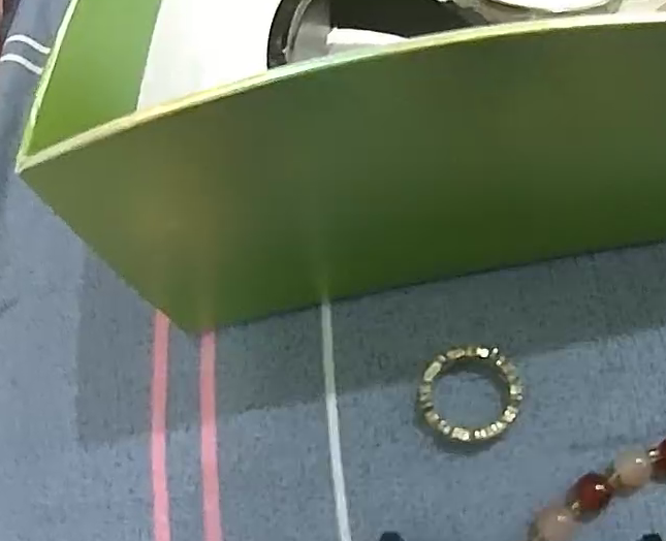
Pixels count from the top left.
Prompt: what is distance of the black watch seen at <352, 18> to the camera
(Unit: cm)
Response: 18.6 centimetres

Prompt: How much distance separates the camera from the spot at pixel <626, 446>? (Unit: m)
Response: 0.119 metres

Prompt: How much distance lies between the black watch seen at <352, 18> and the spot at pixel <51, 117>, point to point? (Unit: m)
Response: 0.107 metres

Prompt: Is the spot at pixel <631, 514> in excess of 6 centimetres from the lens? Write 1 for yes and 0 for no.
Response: 1

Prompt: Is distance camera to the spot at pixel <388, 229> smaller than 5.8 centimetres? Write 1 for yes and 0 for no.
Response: 0

